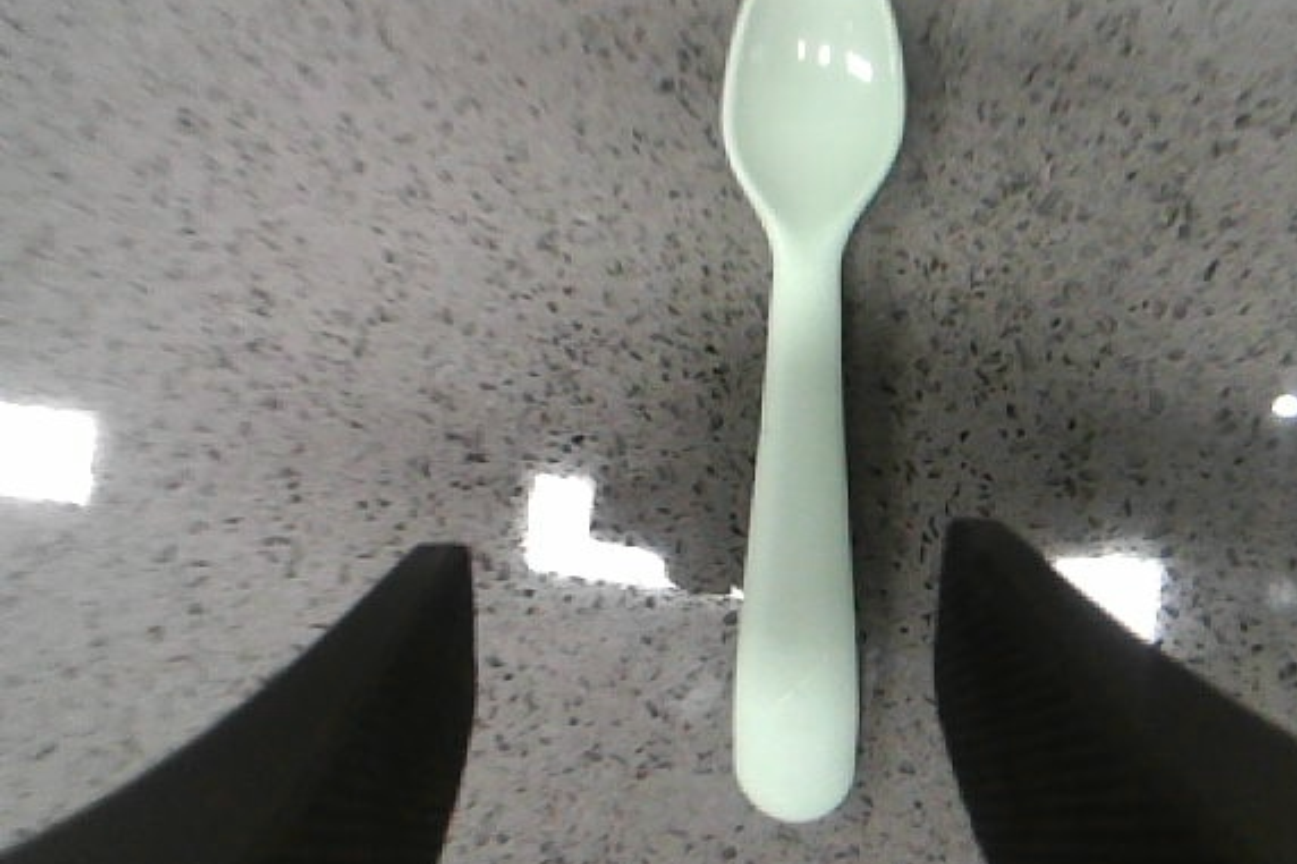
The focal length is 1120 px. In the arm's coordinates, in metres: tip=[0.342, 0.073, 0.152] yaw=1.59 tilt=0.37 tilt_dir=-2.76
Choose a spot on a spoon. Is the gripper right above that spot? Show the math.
Spoon: pixel (812, 105)
Going straight down, the gripper lands at: (749, 485)
Gap right in the picture ≈ 0.009 m
Gap up in the picture ≈ 0.067 m
Picture right, in the arm's axes = (cos(yaw), sin(yaw)) = (cos(1.59), sin(1.59)) = (-0.019, 1.000)
Picture up, in the arm's axes = (-sin(yaw), cos(yaw)) = (-1.000, -0.019)
Move = gap right × picture right + gap up × picture up = 0.009 × (-0.019, 1.000) + 0.067 × (-1.000, -0.019) = (-0.067, 0.008) m
New position = tip + move = (0.342, 0.073) + (-0.067, 0.008) = (0.275, 0.081) m
Distance to move = √((-0.067)² + 0.008²) = 0.067 m
Lined up (within 0.02 m)? 0.067 ≥ 0.02, so no
